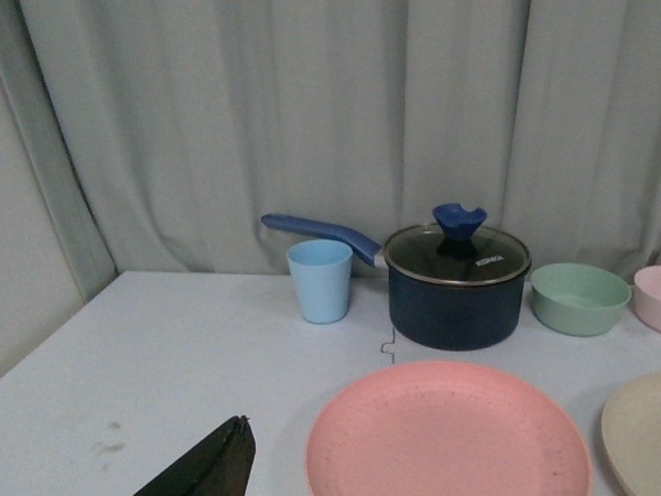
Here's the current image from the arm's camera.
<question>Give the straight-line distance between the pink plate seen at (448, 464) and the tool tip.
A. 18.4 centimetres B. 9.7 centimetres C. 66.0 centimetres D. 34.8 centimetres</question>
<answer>D</answer>
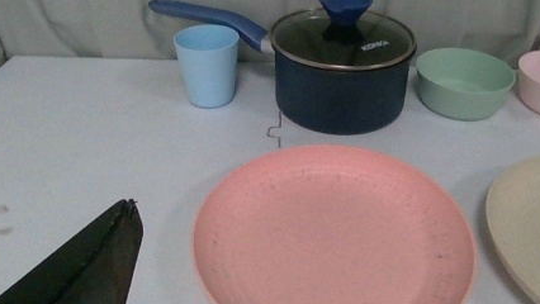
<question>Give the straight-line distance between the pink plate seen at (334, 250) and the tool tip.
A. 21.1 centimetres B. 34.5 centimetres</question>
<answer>B</answer>
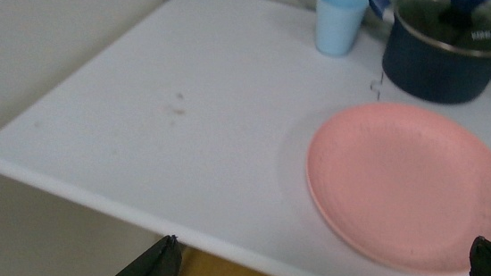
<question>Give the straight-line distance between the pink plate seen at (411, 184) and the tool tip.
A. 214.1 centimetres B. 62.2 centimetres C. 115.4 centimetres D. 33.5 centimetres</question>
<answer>D</answer>
